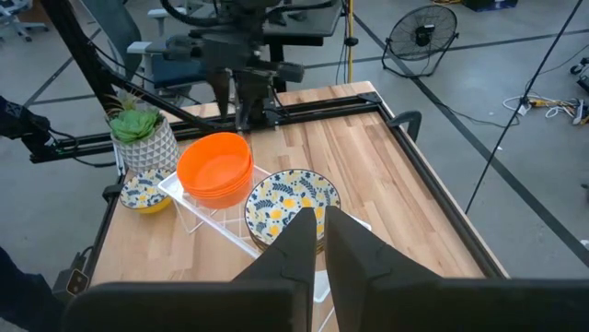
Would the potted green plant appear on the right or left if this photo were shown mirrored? Right
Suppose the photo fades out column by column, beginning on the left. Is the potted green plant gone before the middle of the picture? Yes
